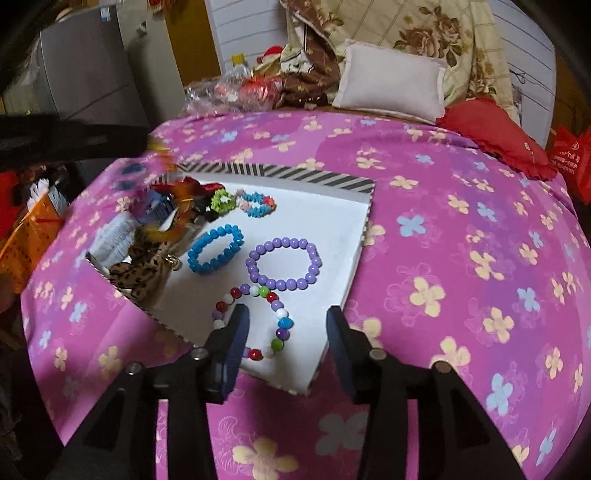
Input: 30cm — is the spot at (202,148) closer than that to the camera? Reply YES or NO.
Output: NO
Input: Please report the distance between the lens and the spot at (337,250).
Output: 21.9cm
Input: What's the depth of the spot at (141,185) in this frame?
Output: 41.3cm
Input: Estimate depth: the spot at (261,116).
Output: 58.6cm
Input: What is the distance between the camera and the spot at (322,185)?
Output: 26.5cm
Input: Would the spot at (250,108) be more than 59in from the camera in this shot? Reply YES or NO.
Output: NO
